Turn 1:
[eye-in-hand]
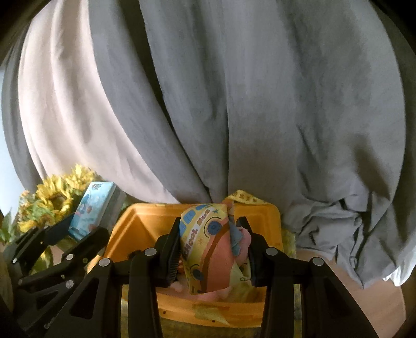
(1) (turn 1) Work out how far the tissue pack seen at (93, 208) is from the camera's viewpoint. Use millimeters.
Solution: approx. 122 mm
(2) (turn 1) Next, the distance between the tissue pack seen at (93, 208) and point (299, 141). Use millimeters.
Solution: approx. 331 mm
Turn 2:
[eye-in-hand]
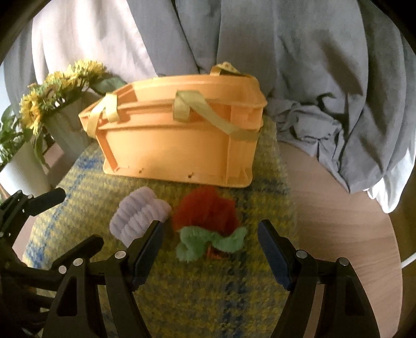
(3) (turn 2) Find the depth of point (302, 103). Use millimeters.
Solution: approx. 332 mm
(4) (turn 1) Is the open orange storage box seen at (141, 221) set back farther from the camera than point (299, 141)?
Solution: yes
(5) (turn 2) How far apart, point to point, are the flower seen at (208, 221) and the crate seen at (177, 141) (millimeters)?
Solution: approx. 122 mm
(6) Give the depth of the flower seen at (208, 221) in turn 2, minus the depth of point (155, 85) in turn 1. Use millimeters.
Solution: -60 mm
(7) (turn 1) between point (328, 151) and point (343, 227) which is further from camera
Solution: point (343, 227)
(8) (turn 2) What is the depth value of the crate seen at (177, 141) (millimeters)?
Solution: approx. 216 mm
